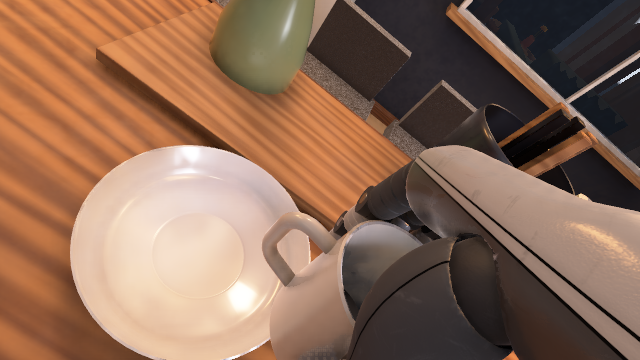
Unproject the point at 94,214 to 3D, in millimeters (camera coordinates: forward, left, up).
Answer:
(307, 216, -33)

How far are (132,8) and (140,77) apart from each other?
184 mm

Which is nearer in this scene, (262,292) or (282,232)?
(282,232)

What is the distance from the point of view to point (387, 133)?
1.284 metres

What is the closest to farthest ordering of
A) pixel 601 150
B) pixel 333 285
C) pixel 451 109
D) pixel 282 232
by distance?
pixel 333 285 → pixel 282 232 → pixel 451 109 → pixel 601 150

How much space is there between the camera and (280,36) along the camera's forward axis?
1.606 ft

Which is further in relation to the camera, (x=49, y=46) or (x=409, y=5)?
(x=409, y=5)

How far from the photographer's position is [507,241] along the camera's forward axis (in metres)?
0.087

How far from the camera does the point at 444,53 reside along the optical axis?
225.4 cm

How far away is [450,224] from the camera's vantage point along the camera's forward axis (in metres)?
0.116

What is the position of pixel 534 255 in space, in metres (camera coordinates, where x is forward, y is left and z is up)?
(0.079, -0.053, -0.019)

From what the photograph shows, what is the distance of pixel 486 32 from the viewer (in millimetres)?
2023

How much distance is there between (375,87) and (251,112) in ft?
2.716

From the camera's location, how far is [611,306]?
6.3cm

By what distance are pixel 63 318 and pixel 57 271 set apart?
45 millimetres

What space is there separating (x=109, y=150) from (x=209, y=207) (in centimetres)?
13.7

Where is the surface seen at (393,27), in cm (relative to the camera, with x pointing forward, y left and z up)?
(226.0, -51.8, 107.4)

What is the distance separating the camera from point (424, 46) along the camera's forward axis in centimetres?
226.9

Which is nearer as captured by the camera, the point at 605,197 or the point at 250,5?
the point at 250,5

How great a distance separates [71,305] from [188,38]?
0.427 m

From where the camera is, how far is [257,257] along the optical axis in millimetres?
404

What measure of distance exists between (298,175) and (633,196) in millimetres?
3087

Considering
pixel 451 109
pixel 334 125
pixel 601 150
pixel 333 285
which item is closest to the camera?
pixel 333 285
